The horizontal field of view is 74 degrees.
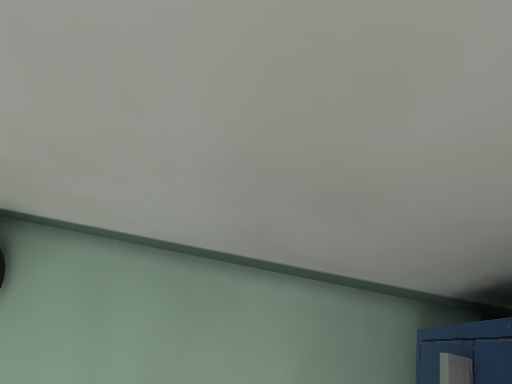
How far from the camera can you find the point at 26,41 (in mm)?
263

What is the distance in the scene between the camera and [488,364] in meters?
0.439

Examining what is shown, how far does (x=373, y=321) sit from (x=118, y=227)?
65.1 centimetres

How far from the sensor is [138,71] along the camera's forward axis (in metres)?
0.267

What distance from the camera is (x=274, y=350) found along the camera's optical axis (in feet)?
2.681

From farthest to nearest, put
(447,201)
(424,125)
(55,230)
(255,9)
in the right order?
(55,230), (447,201), (424,125), (255,9)

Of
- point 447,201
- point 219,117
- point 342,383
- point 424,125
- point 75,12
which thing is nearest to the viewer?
point 75,12

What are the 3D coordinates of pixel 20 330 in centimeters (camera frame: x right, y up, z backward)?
(-60.7, -35.7, -87.9)

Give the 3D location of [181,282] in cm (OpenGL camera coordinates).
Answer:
(-19.6, -23.9, -90.0)

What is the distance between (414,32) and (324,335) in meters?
0.773

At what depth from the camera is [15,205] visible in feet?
2.712

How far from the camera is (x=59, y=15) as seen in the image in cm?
23.1

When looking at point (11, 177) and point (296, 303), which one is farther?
point (296, 303)

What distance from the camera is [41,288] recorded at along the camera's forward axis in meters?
0.920

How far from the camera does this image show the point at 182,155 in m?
0.385

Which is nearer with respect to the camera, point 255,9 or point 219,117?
point 255,9

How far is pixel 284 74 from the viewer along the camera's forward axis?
236 mm

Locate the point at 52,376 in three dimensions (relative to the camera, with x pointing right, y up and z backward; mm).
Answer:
(-494, -448, -829)

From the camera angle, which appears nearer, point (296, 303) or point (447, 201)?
point (447, 201)

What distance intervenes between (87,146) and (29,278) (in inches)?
28.47

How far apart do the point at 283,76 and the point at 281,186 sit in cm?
18.2

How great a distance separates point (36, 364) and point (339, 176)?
2.990ft

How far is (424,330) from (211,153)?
0.567m
